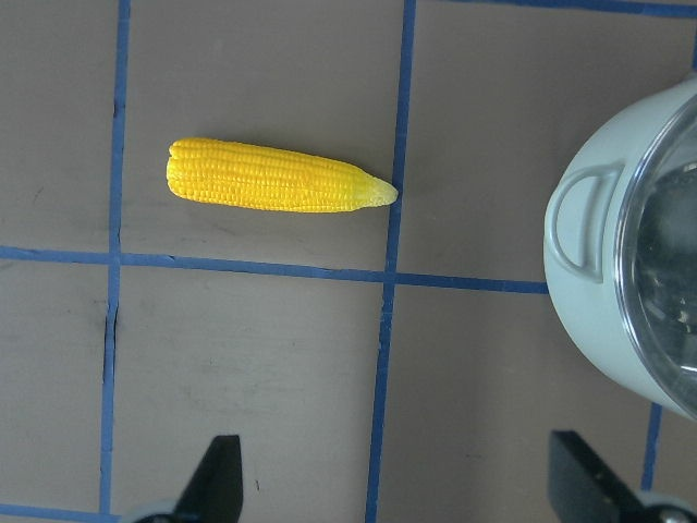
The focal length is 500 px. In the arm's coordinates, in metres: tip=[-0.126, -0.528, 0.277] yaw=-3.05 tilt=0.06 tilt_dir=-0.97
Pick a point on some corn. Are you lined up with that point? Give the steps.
Corn: pixel (209, 171)
Spot straight below the gripper: (375, 312)
Offset right in the picture: about -0.126 m
Offset up in the picture: about 0.116 m
Picture right, in the arm's axes = (cos(yaw), sin(yaw)) = (cos(-3.05), sin(-3.05)) = (-0.996, -0.091)
Picture up, in the arm's axes = (-sin(yaw), cos(yaw)) = (0.091, -0.996)
Move = offset right * picture right + offset up * picture up = -0.126 * (-0.996, -0.091) + 0.116 * (0.091, -0.996) = (0.136, -0.104) m
Target = tip + move = (-0.126, -0.528) + (0.136, -0.104) = (0.010, -0.632) m
Distance to move = sqrt(0.136^2 + (-0.104)^2) = 0.171 m
Lined up (within 0.02 m)? 0.171 >= 0.02, so no
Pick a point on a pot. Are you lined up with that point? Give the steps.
Pot: pixel (621, 218)
Spot straight below the gripper: (375, 312)
Offset right in the picture: about 0.140 m
Offset up in the picture: about 0.074 m
Picture right, in the arm's axes = (cos(yaw), sin(yaw)) = (cos(-3.05), sin(-3.05)) = (-0.996, -0.091)
Picture up, in the arm's axes = (-sin(yaw), cos(yaw)) = (0.091, -0.996)
Move = offset right * picture right + offset up * picture up = 0.140 * (-0.996, -0.091) + 0.074 * (0.091, -0.996) = (-0.133, -0.086) m
Target = tip + move = (-0.126, -0.528) + (-0.133, -0.086) = (-0.259, -0.614) m
Distance to move = sqrt((-0.133)^2 + (-0.086)^2) = 0.158 m
Lined up (within 0.02 m)? 0.158 >= 0.02, so no
